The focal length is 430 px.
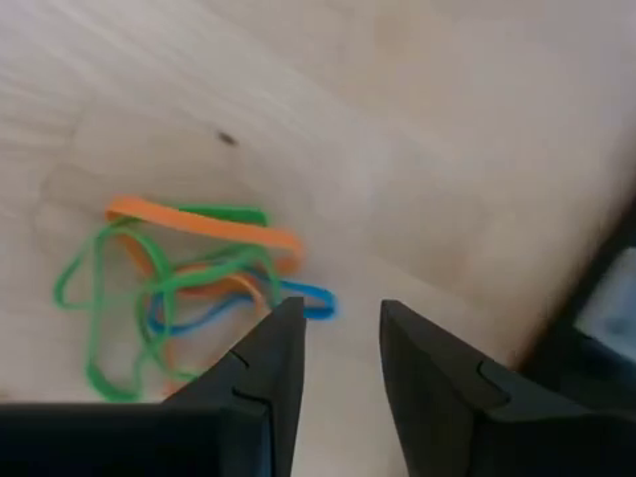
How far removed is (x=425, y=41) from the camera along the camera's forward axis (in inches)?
6.60

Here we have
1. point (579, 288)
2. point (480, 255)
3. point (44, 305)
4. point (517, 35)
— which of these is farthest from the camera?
point (579, 288)

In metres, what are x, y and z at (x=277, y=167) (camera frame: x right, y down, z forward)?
(-0.016, -0.027, 0.165)

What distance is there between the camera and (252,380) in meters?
0.064

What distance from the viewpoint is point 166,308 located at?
15.8 centimetres

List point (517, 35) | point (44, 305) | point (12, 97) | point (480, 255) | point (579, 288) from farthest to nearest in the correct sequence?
point (579, 288)
point (480, 255)
point (517, 35)
point (44, 305)
point (12, 97)

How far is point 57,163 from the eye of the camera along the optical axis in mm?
143

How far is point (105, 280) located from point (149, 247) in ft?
0.080

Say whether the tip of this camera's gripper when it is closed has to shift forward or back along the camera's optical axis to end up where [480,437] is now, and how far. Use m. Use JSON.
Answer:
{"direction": "back", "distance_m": 0.050}

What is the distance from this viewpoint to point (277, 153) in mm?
164

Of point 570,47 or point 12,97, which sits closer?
point 12,97

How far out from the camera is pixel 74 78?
13.7 cm

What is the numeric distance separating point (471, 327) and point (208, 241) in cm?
13.8

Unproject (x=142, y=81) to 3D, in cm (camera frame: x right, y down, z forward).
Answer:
(-5.9, -5.3, 14.3)

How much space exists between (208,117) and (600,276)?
20.2cm

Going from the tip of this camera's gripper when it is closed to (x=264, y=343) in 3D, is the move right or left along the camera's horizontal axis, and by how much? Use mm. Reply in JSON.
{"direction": "left", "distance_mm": 17}

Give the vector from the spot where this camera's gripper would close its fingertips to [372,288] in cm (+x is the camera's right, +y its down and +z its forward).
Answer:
(1.7, 0.3, 8.4)

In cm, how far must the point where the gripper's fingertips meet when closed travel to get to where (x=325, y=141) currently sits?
8.2

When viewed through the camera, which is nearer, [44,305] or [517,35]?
[44,305]

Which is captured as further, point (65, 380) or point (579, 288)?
point (579, 288)

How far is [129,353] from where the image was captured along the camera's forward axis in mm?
169

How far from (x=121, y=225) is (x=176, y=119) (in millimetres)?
42

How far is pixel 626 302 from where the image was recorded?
0.212 m

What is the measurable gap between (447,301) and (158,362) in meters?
0.132

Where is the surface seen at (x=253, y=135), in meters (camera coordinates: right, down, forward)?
(-0.024, -0.038, 0.159)

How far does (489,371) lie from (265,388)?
0.036m

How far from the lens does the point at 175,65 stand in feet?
0.476
